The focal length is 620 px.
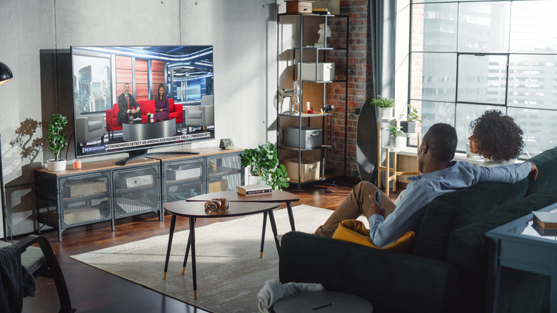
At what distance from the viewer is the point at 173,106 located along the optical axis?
19.9ft

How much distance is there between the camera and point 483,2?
21.9 feet

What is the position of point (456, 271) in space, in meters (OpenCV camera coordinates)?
(0.71, 0.46, 2.47)

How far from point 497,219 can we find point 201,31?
4.45m

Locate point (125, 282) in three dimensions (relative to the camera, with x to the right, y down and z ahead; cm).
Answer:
(-103, 84, 413)

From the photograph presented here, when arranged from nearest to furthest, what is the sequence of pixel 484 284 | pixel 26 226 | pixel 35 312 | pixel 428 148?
pixel 484 284 → pixel 428 148 → pixel 35 312 → pixel 26 226

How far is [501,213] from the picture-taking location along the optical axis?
2783mm

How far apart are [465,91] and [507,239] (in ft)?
15.5

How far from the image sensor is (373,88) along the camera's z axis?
7.50 metres

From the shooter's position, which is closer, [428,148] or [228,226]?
[428,148]

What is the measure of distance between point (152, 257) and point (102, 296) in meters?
0.79

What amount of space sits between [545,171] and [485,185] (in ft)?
2.78

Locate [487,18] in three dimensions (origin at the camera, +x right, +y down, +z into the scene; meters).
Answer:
(2.26, -1.48, 6.66)

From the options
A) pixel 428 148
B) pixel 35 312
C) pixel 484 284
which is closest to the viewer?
pixel 484 284

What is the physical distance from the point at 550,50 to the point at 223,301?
14.4 feet

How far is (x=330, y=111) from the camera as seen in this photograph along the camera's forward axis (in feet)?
24.3

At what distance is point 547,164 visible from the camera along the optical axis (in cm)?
360

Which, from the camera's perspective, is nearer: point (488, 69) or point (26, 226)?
point (26, 226)

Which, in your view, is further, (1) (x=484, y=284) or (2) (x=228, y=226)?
(2) (x=228, y=226)

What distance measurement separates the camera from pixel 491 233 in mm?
2471

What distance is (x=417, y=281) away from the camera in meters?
2.54

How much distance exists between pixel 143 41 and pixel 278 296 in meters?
3.96

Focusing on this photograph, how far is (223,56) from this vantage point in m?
6.67
